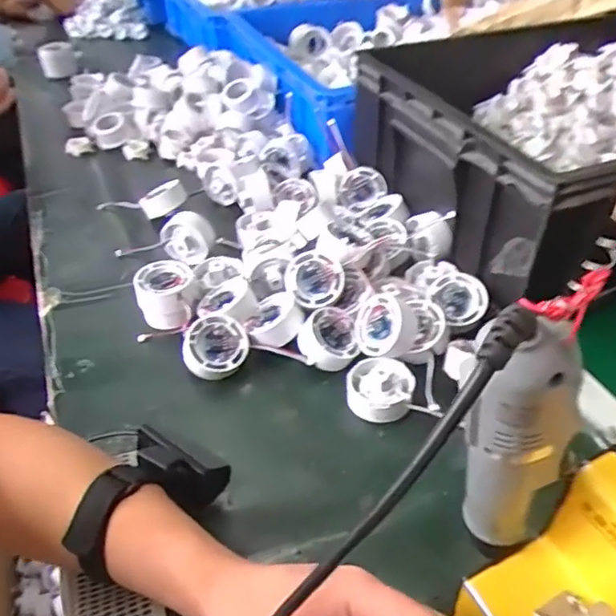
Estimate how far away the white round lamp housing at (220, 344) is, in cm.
51.9
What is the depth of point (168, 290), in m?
0.538
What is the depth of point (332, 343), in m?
0.509
